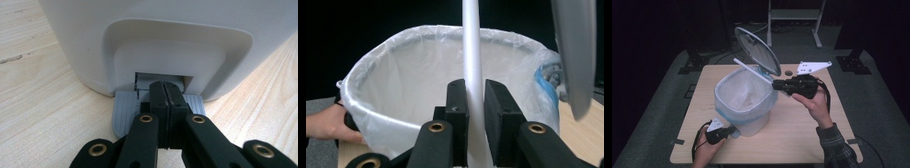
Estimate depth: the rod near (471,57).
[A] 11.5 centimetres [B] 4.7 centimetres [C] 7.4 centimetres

[A]

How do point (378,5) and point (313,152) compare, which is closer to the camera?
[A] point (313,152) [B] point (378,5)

[B]

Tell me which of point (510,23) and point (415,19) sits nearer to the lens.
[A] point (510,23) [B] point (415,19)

[B]

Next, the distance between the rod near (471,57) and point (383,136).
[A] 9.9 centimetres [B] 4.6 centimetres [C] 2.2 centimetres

[A]

